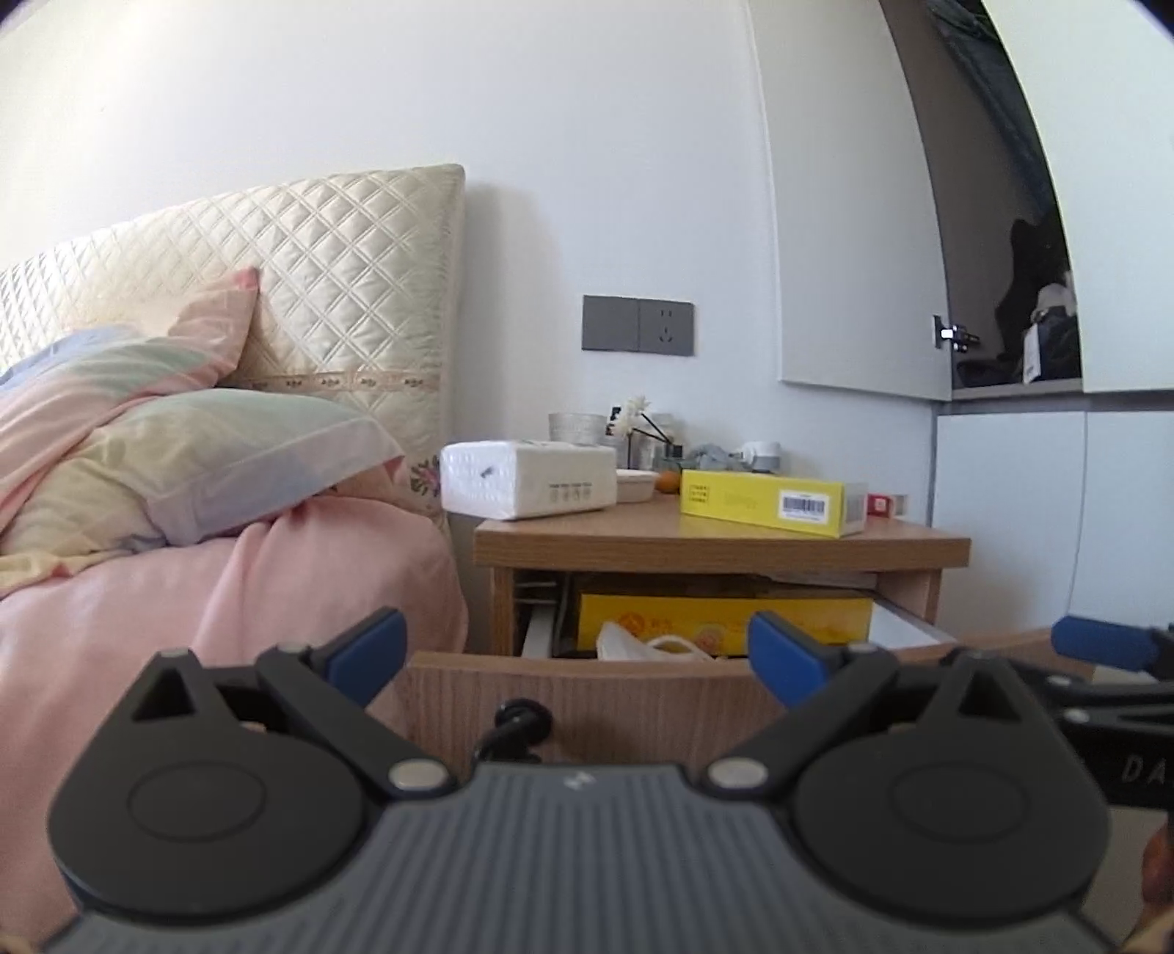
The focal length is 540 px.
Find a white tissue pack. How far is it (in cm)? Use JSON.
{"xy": [486, 478], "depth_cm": 41.1}
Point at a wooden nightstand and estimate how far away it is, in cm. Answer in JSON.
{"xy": [629, 538], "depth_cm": 36.2}
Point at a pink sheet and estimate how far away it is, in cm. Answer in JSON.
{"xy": [332, 561], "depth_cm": 36.9}
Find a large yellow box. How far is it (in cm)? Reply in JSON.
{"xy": [825, 508], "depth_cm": 37.4}
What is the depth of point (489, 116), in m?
0.75
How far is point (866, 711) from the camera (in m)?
0.07
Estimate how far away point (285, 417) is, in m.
0.41
